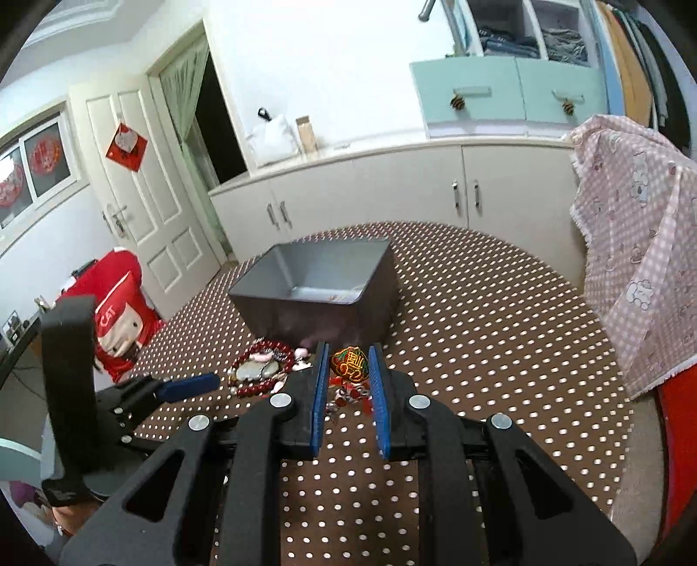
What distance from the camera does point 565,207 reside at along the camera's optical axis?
654 mm

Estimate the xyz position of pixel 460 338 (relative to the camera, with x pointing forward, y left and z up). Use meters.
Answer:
(0.212, -0.096, -0.045)

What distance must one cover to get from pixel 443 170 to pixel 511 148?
24.2 cm

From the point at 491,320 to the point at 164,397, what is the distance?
281 millimetres

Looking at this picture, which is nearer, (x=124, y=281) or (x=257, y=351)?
(x=257, y=351)

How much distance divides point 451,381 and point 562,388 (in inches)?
3.54

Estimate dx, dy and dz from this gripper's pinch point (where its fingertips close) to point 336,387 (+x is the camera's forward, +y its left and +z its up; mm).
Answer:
(-11, 6, -11)

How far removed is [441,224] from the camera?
15.03 inches

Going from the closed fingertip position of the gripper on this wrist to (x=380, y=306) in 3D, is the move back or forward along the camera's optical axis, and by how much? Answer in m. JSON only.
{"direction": "forward", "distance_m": 0.094}

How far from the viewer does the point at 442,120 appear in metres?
0.744

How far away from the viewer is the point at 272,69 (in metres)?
1.064

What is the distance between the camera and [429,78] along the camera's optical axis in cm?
65.8

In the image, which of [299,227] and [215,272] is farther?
[215,272]

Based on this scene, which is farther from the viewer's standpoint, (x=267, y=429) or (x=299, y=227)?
(x=299, y=227)

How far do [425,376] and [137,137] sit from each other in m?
2.240

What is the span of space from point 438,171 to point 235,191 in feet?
2.802

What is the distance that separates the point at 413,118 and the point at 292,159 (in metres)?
0.620

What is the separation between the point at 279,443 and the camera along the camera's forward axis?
0.061 metres

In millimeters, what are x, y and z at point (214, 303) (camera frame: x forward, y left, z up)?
(366, 197, -27)

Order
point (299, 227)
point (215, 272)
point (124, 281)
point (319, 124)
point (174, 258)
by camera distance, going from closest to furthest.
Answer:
point (124, 281) < point (299, 227) < point (319, 124) < point (174, 258) < point (215, 272)

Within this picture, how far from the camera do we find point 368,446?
0.517 ft

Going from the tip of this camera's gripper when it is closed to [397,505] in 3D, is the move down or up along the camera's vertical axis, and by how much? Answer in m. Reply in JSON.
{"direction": "down", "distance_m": 0.094}

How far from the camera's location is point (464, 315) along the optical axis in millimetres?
232

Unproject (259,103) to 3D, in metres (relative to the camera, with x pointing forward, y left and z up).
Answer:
(1.213, 0.494, 1.023)

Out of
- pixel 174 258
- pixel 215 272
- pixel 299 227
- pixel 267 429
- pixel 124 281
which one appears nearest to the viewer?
pixel 267 429

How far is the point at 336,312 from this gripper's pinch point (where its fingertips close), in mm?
65

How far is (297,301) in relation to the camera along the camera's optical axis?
20.1 cm
